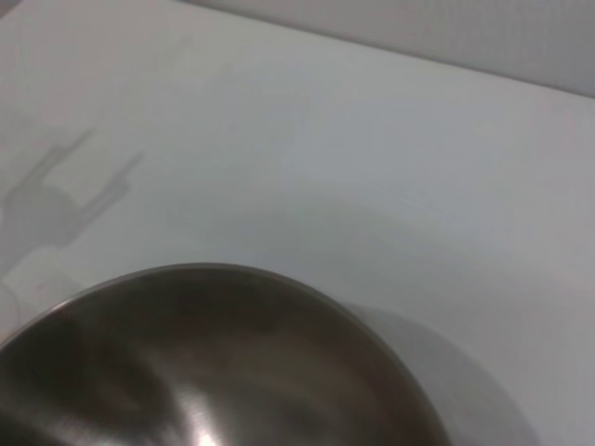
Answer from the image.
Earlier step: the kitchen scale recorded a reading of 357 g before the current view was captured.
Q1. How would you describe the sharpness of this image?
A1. The image is somewhat soft and blurry, with little fine detail.

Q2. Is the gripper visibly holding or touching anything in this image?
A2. No gripper is visible in the image, so nothing can be seen being held or touched by it.

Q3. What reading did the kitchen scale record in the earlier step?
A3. 357 g

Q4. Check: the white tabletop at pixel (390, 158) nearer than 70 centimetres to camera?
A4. yes

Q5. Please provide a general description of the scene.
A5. A shiny, dark metallic round object resembling a bowl or pan rests on a plain, pale surface and is cut off by the bottom of the image. Shadows fall across the surface, including one with two prong-like projections at the left. A light grey area borders the surface along the top.

